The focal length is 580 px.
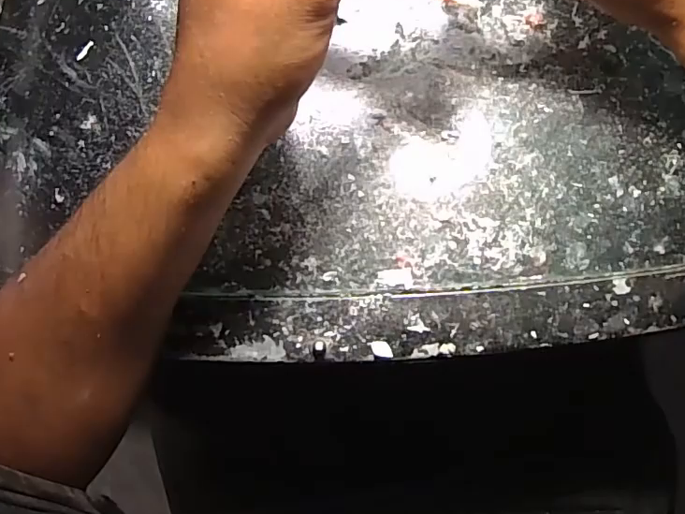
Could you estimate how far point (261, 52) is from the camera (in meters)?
0.19

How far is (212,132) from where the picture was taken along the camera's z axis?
7.86 inches

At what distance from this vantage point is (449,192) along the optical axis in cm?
29.0

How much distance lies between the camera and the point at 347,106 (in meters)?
0.30

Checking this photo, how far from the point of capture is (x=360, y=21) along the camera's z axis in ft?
1.03

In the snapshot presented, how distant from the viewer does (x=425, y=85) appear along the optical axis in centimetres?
30.2

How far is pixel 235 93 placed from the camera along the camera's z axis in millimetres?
194

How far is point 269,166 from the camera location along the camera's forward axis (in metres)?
0.30
